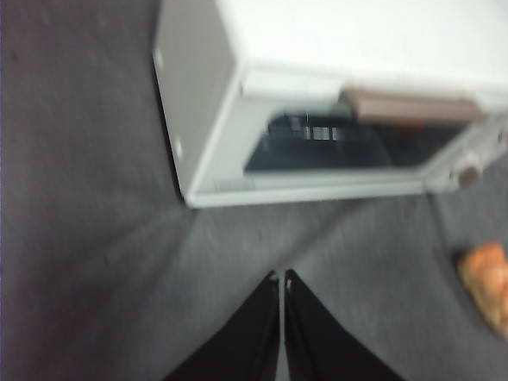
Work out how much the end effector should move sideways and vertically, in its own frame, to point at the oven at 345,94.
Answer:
right 4.3 cm and up 3.7 cm
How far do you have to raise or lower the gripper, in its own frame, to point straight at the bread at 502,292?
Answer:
down 18.8 cm
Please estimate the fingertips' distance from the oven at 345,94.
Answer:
approximately 18.5 cm
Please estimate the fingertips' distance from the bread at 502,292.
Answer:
approximately 40.0 cm
